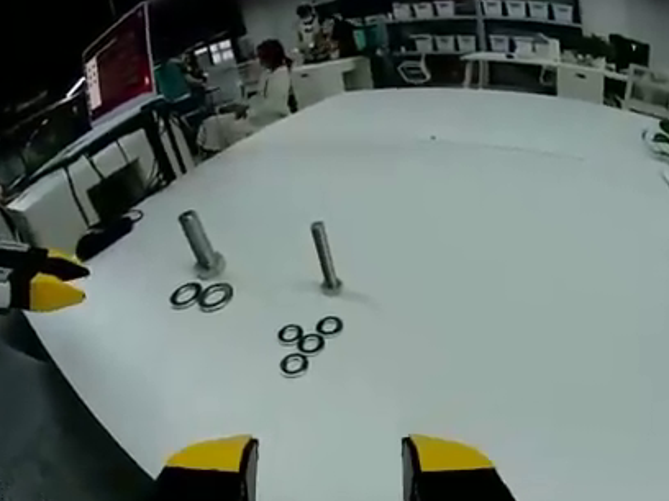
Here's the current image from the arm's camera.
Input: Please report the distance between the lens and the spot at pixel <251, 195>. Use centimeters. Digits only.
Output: 48.7
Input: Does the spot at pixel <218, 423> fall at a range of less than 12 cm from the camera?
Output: no
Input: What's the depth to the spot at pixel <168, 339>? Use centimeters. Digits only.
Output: 26.3
